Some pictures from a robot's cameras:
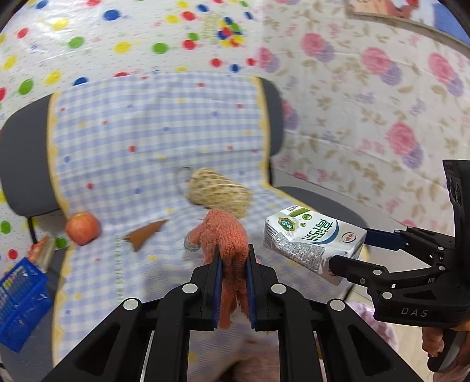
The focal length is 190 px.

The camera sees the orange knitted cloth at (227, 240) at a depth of 112 mm.
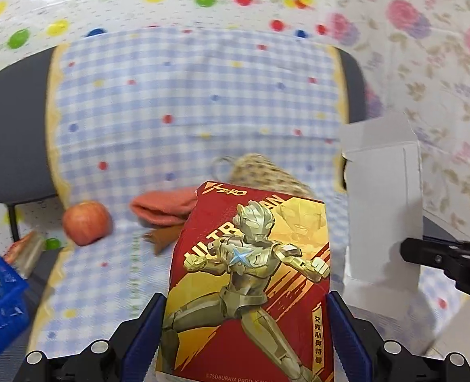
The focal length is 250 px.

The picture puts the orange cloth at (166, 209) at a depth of 339 mm.
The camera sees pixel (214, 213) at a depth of 139 mm.
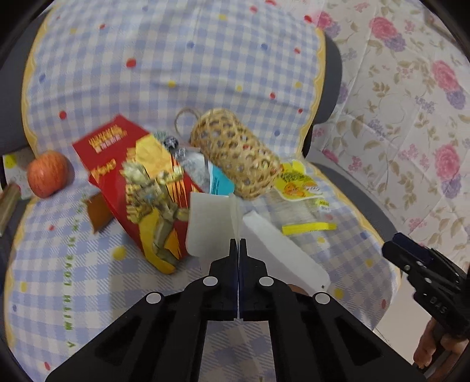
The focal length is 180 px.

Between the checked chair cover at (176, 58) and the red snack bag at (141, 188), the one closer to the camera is the red snack bag.
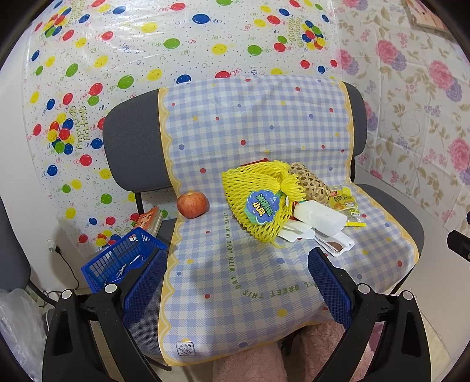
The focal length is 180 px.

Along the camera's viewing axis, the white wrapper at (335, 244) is 311 mm out.
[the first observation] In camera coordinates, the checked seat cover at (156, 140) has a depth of 398 mm.
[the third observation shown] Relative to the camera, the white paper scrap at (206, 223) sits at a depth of 129 mm.
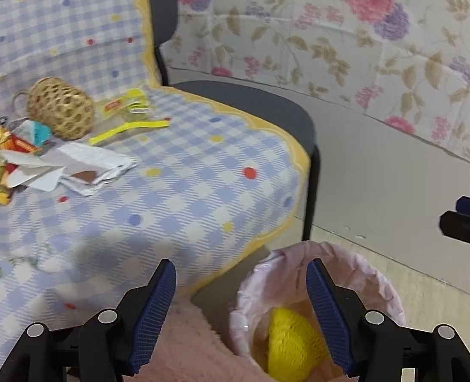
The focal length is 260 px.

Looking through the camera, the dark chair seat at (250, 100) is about 398 mm away.
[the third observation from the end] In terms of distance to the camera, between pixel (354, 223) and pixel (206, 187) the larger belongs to pixel (354, 223).
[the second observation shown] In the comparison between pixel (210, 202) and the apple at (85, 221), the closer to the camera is pixel (210, 202).
